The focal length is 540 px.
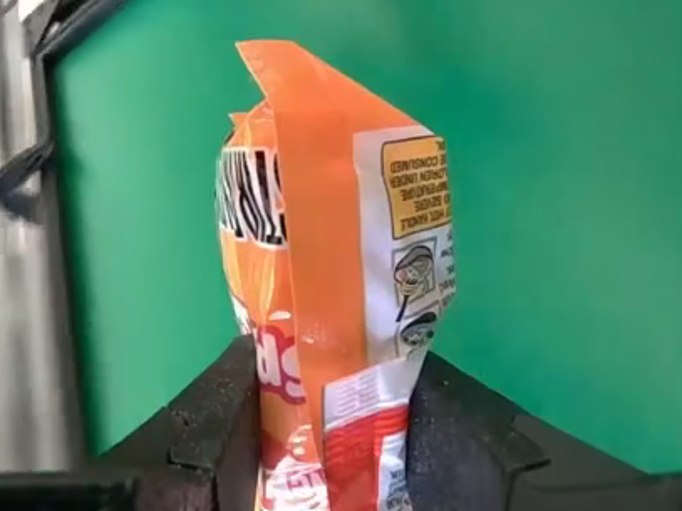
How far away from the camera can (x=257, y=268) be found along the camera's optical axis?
8.4 cm

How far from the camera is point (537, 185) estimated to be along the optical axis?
0.291 m

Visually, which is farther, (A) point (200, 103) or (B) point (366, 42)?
(A) point (200, 103)

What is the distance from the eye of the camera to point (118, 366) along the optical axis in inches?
14.52

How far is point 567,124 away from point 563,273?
0.263 ft

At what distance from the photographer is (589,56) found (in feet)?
0.991

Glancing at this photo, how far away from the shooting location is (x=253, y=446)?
0.075 meters

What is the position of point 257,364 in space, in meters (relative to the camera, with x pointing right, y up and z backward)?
(-0.014, -0.018, -0.088)

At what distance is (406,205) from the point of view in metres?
0.083

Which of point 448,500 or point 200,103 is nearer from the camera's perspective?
point 448,500

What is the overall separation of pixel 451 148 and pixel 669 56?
0.109m

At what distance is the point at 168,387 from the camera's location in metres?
0.344

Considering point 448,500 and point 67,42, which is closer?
point 448,500

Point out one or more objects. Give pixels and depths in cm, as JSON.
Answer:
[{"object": "packet", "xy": [322, 295], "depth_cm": 8.0}]

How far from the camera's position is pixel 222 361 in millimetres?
90

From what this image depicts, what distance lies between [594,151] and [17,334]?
1.890 metres

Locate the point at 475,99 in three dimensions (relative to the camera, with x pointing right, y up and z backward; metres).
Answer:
(0.075, 0.089, -0.322)

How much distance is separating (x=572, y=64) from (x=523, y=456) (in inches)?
11.37
